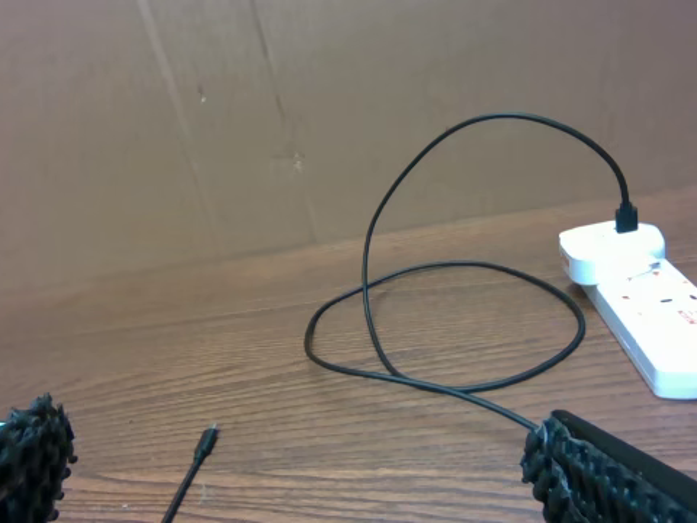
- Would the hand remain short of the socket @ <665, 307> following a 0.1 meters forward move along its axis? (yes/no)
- yes
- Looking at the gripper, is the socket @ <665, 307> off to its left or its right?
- right
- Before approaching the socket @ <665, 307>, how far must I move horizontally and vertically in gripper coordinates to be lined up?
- right 0.248 meters; down 0.097 meters
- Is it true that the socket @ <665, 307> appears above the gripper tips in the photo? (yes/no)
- yes
